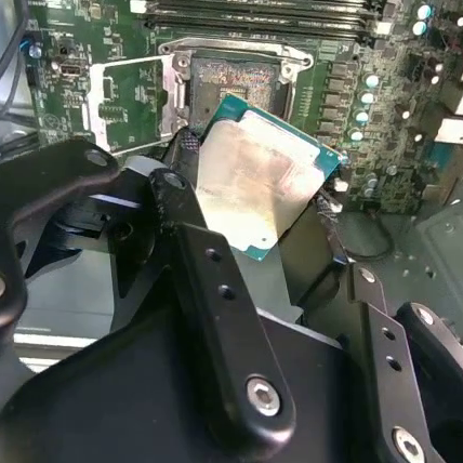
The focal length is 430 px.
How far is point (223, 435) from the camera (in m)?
0.058
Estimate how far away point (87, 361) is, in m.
0.062
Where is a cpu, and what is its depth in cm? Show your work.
Position in the image: (253, 184)
Endpoints: (199, 148), (303, 210)
Size in pixels = sqrt((303 - 199)**2 + (210 - 148)**2) = 121 px
Real size ~ 4.2 cm
Distance = focal length * real size / size in pixels = 430 * 4.2 / 121 = 14.9 cm
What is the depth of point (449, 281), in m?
0.260
